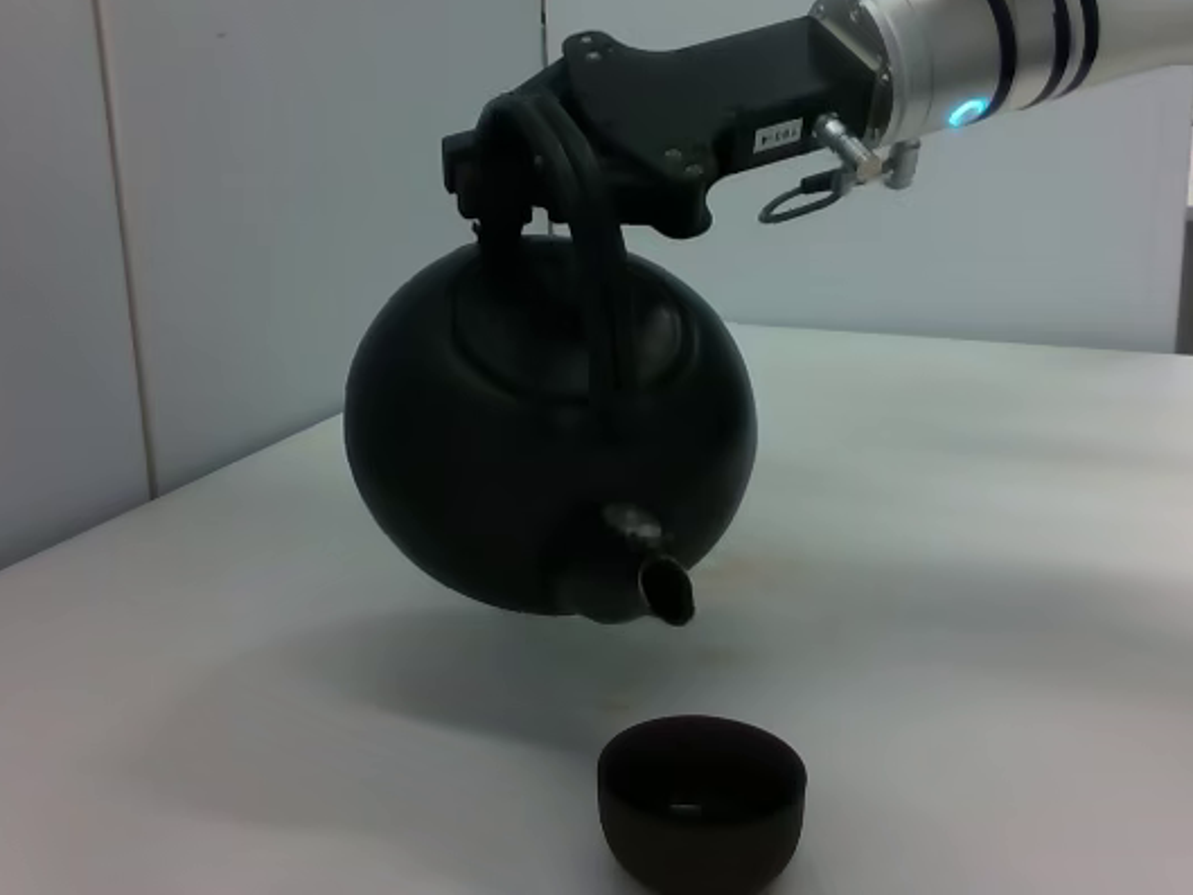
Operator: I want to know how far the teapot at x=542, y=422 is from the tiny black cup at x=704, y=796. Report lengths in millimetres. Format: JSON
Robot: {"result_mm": 108}
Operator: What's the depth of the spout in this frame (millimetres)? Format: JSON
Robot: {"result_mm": 366}
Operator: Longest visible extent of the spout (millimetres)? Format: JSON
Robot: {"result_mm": 37}
